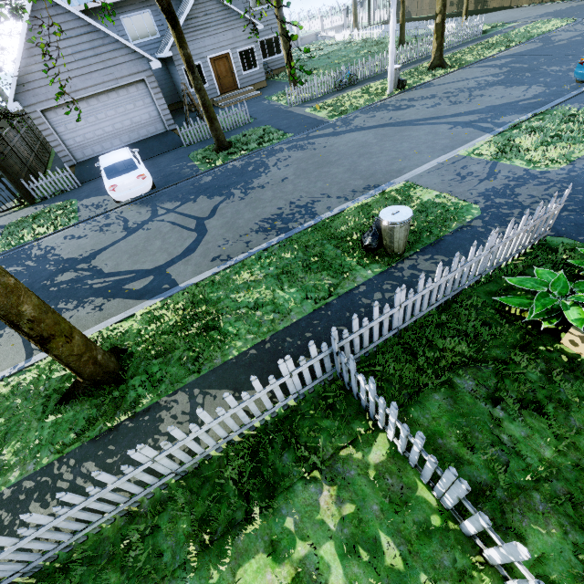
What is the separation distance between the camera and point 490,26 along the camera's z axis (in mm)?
22750

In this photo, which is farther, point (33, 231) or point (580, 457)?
point (33, 231)

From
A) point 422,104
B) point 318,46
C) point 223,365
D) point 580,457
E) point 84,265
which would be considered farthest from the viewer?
point 318,46

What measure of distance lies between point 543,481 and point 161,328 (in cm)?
667

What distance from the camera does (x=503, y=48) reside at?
56.7 feet

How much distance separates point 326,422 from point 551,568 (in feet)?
8.61

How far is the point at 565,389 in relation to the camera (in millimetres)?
3951

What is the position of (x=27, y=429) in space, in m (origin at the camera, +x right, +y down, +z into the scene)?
(-4.78, 2.48, 5.28)

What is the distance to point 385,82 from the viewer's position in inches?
671

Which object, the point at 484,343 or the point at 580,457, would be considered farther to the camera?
the point at 484,343

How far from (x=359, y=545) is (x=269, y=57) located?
30.1 meters

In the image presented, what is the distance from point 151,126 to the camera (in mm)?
16031

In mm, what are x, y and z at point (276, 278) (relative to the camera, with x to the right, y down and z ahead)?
(-377, -312, 6891)

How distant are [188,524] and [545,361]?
5341 mm

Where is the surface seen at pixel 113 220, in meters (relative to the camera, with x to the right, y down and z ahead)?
(-6.80, -2.73, 11.12)

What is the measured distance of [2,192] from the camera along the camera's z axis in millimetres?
15734

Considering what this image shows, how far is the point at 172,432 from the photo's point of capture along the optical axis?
353 cm

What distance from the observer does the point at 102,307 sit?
7527 millimetres

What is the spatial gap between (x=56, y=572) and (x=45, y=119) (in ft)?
58.1

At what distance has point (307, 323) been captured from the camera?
5.71 meters

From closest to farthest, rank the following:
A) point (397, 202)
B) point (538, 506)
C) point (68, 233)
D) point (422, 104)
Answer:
point (538, 506) → point (397, 202) → point (68, 233) → point (422, 104)

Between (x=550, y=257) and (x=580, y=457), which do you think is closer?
(x=580, y=457)

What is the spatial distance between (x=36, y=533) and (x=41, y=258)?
966 cm
